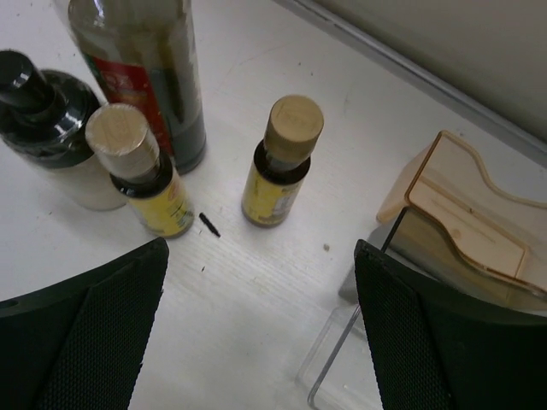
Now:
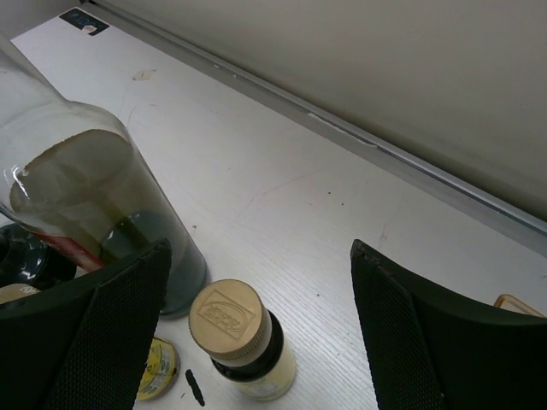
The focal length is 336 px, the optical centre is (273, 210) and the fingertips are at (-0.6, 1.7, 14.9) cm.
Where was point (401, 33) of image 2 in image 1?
out of view
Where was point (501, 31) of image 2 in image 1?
out of view
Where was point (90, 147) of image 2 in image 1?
out of view
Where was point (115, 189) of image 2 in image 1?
[174, 34]
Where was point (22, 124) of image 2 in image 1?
out of view
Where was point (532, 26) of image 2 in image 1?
out of view
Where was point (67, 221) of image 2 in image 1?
[132, 51]
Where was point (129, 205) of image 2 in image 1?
[177, 55]
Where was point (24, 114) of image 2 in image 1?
out of view
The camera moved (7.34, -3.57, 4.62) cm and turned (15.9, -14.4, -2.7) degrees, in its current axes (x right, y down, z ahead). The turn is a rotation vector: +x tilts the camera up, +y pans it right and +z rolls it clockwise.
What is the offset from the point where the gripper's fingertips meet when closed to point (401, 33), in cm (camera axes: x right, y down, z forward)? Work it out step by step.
Same point in image 1: out of view, so can't triangulate
Depth by eye ≈ 29.7 cm
Right of the camera ≈ 11.4 cm
Down from the camera ≈ -15.8 cm
From the fingertips = (right, down, depth) − fingertips = (11.4, -15.8, 29.7) − (-0.6, 1.7, 14.9) = (12.0, -17.5, 14.8) cm
If I closed now, would that point be between the fingertips? no
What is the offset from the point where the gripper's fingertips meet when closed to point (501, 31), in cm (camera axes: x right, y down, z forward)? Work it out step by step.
Same point in image 1: out of view, so can't triangulate
Depth by eye ≈ 24.8 cm
Right of the camera ≈ 17.0 cm
Down from the camera ≈ -13.4 cm
From the fingertips = (right, down, depth) − fingertips = (17.0, -13.4, 24.8) − (-0.6, 1.7, 14.9) = (17.6, -15.1, 9.9) cm
If I closed now, would that point be between the fingertips? no
